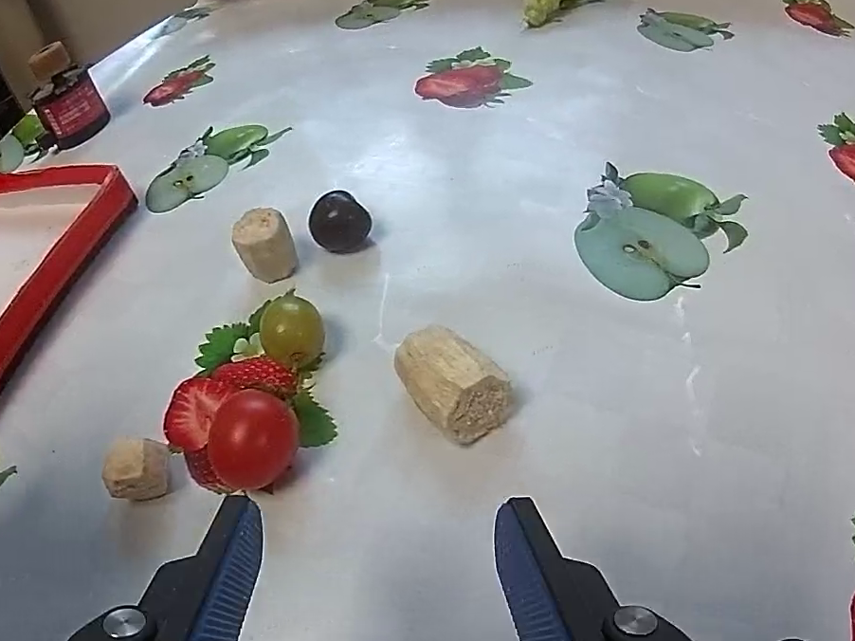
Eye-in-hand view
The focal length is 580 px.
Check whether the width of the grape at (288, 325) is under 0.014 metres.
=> No.
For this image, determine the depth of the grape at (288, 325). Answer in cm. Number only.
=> 21.8
